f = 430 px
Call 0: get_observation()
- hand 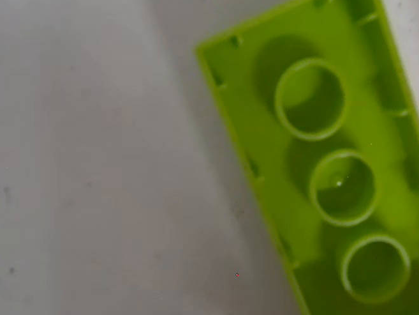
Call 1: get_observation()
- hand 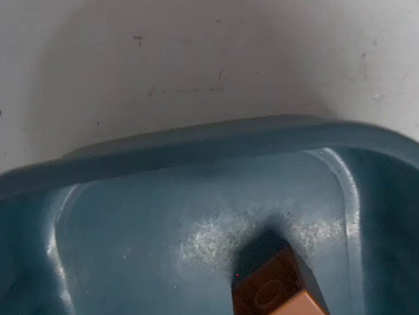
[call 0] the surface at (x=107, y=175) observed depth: 90mm
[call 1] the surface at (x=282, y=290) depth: 155mm
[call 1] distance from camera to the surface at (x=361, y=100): 163mm
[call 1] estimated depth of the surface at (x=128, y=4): 156mm
